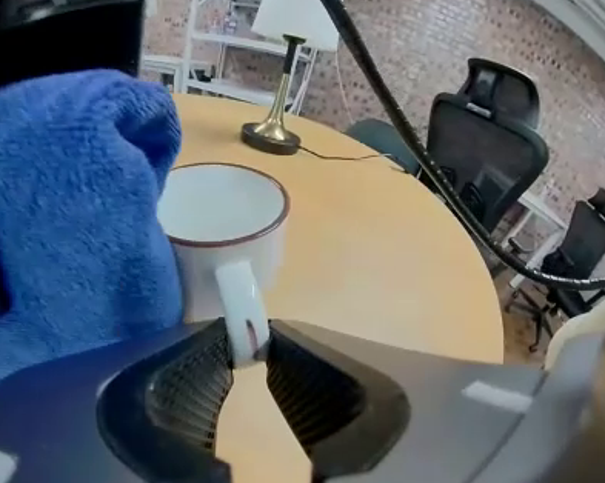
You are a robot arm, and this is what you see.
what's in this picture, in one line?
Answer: A gripper at the handle of a white mug on a round table, with a blue cloth beside it and a lamp and office chairs behind.
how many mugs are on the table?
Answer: There is one mug.
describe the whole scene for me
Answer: A gripper has its jaws around the handle of a white mug with a brown rim, next to a blue cloth on a round, light wood-coloured table. A lamp with a brass-coloured stem stands further back on the table. Behind it are black mesh office chairs, white shelving and a brick wall.
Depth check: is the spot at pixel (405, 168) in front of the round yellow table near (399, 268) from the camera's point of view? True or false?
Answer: false
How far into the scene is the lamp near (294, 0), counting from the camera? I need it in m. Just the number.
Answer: 0.246
